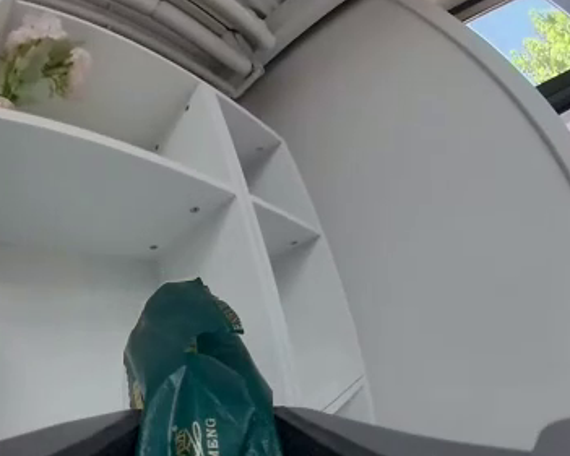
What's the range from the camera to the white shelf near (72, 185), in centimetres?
22.9 centimetres
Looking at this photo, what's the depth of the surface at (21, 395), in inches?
5.9 inches
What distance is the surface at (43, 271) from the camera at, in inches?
10.1 inches
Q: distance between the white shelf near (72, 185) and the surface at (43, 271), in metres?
0.170 metres
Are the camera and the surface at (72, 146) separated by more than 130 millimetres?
yes
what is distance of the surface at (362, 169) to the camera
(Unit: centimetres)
95.5 centimetres
